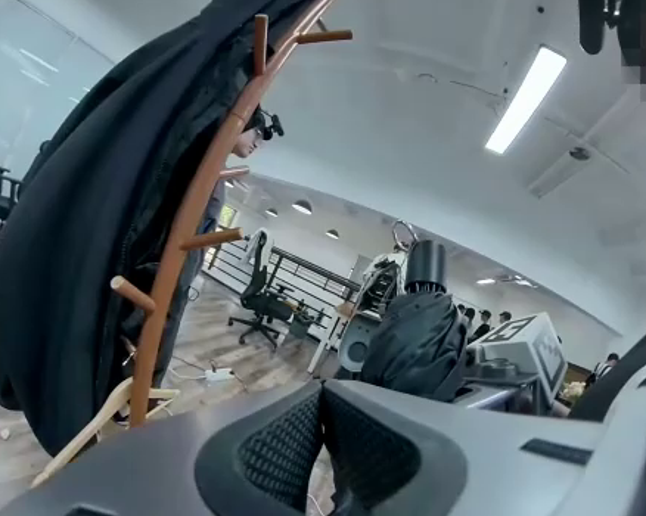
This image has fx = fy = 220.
(1) Estimate the camera's range to point (419,190). (Unit: meters)
Solution: 3.03 meters
(2) Tell me how far into the scene point (463,208) sits, measured from the camera. (Unit: meters)
Solution: 2.85 meters
(3) camera to point (426,177) distance pls
(Unit: meters)
Solution: 3.01 meters
(4) What's the length of the vector from point (475,226) to point (447,185)? (Unit: meters)
Solution: 0.71 meters
(5) How far off is point (447,185) from whoever took this picture? (Unit: meters)
Solution: 2.92 meters
(6) If I'm looking through this camera, how far away is point (512,236)? (Unit: meters)
Solution: 2.65 meters
(7) Find the distance between point (304,385) and the camera. (Unit: meters)
Solution: 0.09 meters
(8) Work out how far point (475,226) is from the camera's viewpoint. (Unit: meters)
Solution: 2.80 meters
